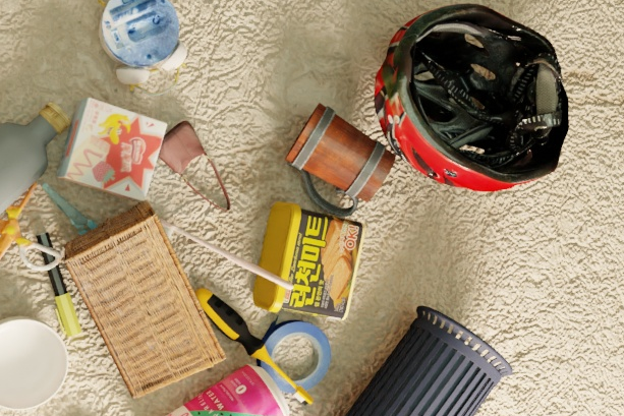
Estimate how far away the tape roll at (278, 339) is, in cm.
116.9
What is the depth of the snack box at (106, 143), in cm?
104.9
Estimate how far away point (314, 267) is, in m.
1.10
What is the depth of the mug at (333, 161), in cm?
112.9
